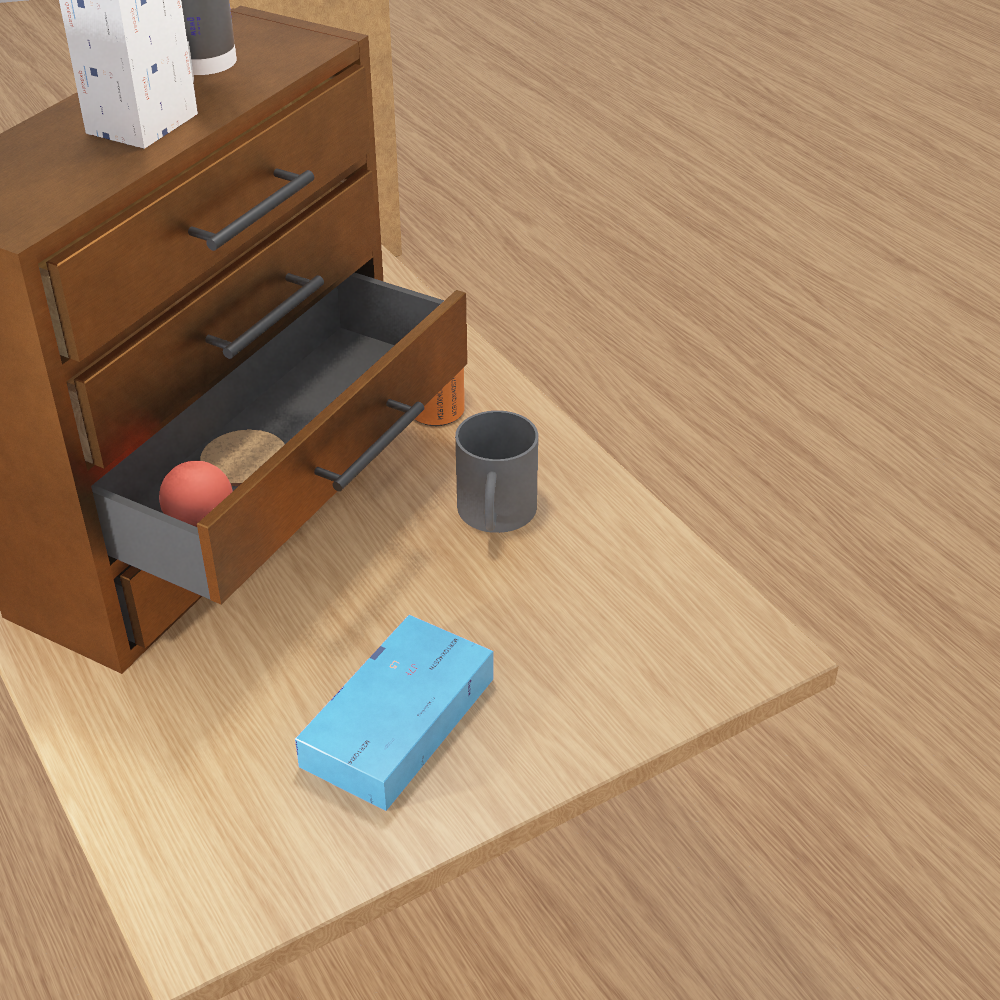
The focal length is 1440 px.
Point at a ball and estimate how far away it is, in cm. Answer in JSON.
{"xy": [193, 491], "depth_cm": 129.3}
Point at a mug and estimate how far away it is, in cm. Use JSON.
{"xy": [496, 482], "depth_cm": 149.0}
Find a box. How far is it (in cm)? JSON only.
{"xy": [395, 711], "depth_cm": 128.9}
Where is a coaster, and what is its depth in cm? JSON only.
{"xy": [241, 453], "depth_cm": 142.2}
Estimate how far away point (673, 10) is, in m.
4.38
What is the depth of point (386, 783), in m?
1.23
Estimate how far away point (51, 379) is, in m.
1.16
